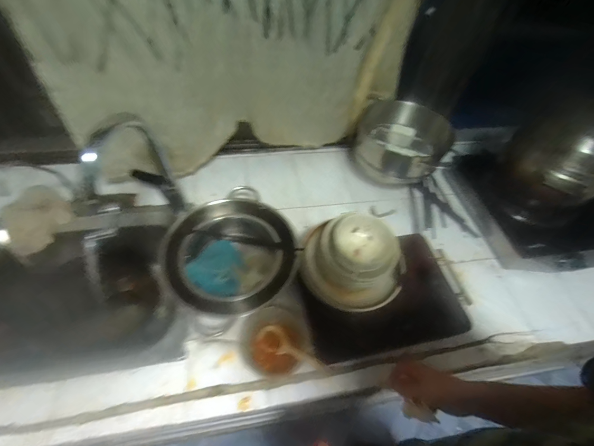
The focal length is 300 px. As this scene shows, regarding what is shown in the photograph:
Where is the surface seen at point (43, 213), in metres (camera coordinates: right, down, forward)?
(-0.614, -0.024, 0.722)

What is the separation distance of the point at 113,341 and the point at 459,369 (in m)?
0.793

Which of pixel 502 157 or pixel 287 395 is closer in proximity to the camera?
pixel 287 395

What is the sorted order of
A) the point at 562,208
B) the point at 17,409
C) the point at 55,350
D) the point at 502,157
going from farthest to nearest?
the point at 502,157 > the point at 562,208 > the point at 55,350 > the point at 17,409

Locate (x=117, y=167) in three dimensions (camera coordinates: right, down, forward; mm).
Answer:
(-440, -135, 730)

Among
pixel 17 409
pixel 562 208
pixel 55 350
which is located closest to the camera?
pixel 17 409

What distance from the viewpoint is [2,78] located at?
0.735 metres

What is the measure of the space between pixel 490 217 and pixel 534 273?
17.1cm

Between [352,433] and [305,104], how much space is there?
3.783 feet

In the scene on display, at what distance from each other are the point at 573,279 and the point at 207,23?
1039 millimetres

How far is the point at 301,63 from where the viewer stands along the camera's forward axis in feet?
2.327

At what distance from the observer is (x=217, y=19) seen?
0.615 meters

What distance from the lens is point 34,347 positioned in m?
0.646

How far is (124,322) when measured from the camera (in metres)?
0.762

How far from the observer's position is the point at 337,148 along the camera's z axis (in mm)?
948

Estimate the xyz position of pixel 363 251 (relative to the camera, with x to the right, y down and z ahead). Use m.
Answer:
(0.133, 0.057, 0.604)

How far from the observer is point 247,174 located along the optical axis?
877 millimetres

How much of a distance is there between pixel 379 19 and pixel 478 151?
639mm

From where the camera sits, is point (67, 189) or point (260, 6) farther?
point (67, 189)

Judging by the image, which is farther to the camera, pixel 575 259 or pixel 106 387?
pixel 575 259

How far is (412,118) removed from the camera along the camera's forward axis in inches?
35.31

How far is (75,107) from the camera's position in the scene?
0.614 meters

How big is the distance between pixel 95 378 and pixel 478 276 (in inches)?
34.12
